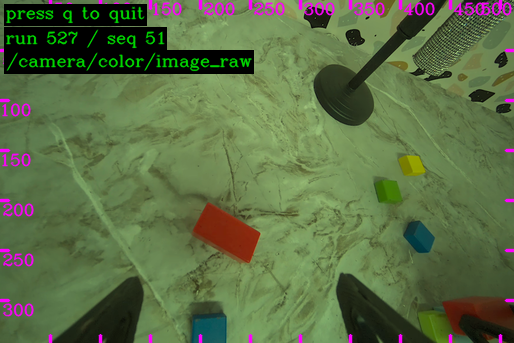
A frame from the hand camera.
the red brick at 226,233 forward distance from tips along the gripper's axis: 3.3 inches
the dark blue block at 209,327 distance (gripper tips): 4.3 inches
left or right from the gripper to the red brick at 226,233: left
